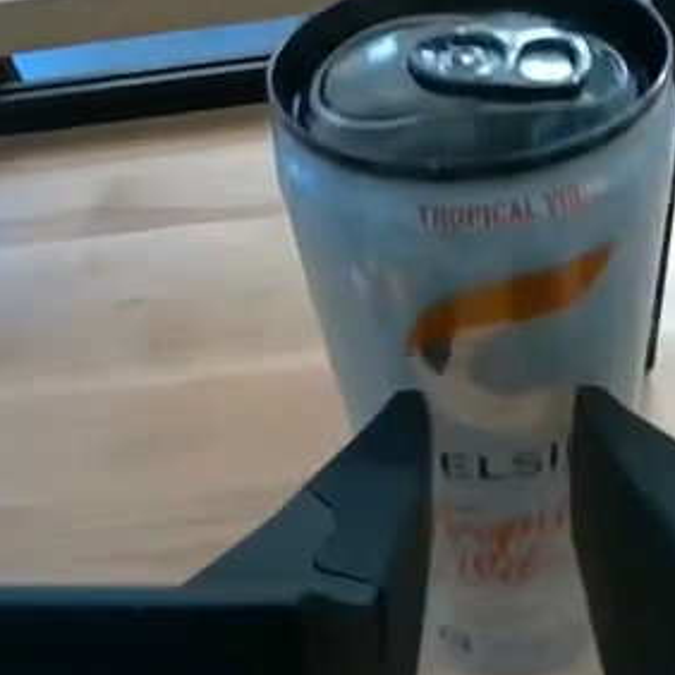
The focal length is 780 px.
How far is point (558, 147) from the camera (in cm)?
8.9
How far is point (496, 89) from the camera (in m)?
0.096
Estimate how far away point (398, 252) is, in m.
0.095
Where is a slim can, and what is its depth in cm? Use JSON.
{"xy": [472, 84], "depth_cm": 9.6}
